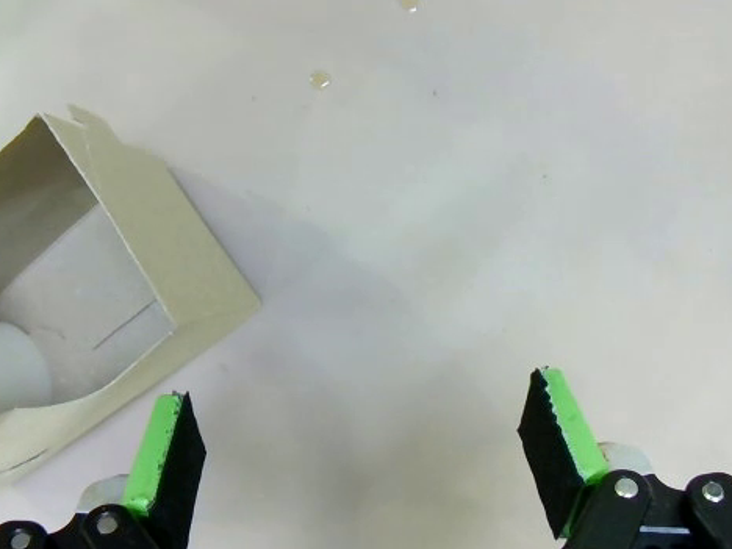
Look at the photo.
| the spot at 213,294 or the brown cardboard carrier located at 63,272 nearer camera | the spot at 213,294 |
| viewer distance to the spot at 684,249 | 230 mm |
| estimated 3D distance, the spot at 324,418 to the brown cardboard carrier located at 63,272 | 146 mm |
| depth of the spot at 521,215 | 236 mm |
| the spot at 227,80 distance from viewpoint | 247 mm |
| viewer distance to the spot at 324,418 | 242 mm |
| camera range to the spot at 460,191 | 238 mm |
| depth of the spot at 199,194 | 247 mm |
